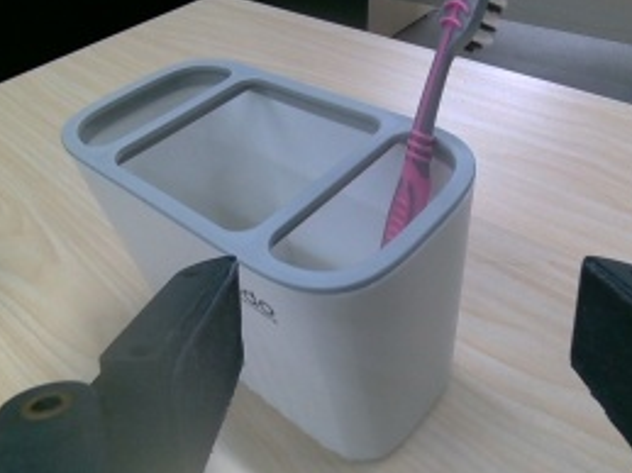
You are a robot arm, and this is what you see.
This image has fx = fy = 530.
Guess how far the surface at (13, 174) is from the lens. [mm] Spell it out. four hundred twelve millimetres
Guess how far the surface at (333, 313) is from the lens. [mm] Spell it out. one hundred thirty-six millimetres
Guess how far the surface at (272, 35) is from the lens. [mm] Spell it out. five hundred forty-one millimetres
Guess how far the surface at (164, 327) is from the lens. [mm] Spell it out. seventy-five millimetres
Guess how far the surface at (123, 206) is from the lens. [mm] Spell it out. one hundred ninety-three millimetres
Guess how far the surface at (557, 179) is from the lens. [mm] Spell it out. three hundred twenty-two millimetres
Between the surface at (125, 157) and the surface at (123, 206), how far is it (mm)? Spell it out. eighteen millimetres
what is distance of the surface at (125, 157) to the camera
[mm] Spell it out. one hundred ninety-six millimetres
